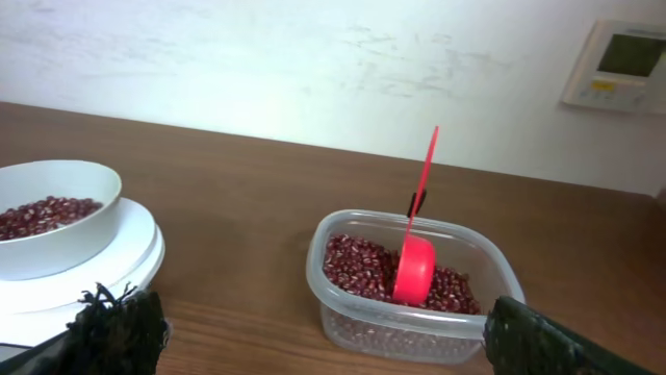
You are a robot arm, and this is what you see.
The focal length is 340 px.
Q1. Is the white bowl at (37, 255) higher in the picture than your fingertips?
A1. yes

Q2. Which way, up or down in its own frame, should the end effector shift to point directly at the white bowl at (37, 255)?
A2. down

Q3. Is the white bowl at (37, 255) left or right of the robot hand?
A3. left

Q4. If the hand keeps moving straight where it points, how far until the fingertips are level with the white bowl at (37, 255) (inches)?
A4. 4.6

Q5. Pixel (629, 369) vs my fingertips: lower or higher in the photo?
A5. lower

